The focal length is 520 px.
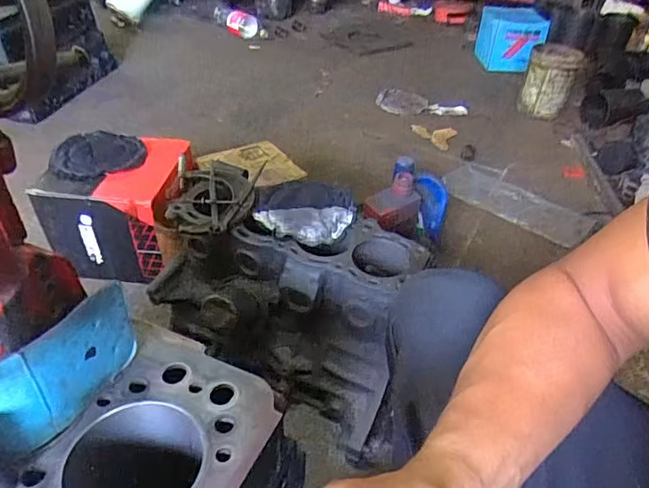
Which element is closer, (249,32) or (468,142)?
(468,142)

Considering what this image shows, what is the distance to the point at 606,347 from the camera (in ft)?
1.138

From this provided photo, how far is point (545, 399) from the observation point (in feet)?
1.022

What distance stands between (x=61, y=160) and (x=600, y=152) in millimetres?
1421

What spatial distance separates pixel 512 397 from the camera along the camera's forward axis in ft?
0.995

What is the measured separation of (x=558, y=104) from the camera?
171.6cm

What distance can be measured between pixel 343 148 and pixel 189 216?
81.2cm

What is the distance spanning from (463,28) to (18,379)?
2302 mm

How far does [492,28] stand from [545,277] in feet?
6.254

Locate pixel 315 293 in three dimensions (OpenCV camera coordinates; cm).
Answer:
(-1.3, 7.3, 75.9)

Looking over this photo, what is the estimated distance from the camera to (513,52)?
1.912 m

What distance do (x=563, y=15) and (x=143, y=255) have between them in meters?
1.857

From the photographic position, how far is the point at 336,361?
0.809 metres

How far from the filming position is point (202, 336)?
88.9 centimetres

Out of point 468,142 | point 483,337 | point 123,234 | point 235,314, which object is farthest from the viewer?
point 468,142

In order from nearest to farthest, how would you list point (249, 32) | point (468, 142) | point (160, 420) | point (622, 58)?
1. point (160, 420)
2. point (468, 142)
3. point (622, 58)
4. point (249, 32)

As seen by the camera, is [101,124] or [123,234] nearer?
[123,234]

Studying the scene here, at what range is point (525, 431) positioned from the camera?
0.973 feet

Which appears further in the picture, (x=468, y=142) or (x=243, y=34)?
(x=243, y=34)

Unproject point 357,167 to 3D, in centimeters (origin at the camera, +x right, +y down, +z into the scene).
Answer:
(9.9, -22.4, 153.6)

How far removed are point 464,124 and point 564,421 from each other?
1474mm

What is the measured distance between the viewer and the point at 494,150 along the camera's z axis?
61.25 inches

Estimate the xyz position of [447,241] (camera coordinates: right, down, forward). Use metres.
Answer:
(0.286, -0.006, 1.197)
